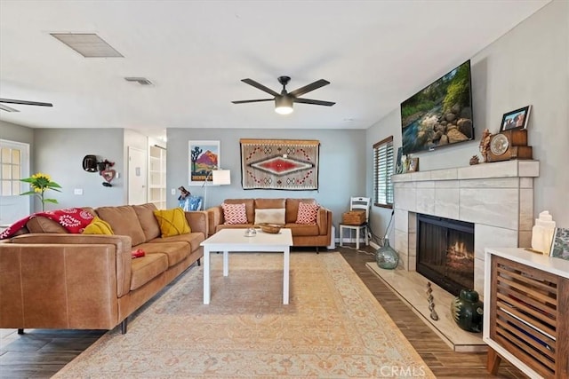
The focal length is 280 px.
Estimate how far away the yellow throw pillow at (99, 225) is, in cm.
260.2
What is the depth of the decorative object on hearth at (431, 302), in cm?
263.9
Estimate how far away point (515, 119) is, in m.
2.125
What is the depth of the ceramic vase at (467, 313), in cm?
216.2
